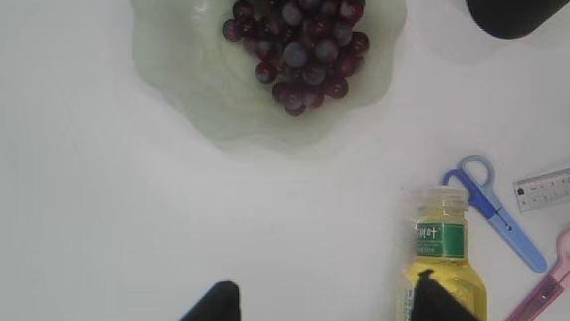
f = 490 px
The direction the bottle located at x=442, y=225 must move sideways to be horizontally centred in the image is left.
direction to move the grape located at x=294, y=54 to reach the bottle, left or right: right
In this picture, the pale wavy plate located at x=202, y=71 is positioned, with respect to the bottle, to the left.
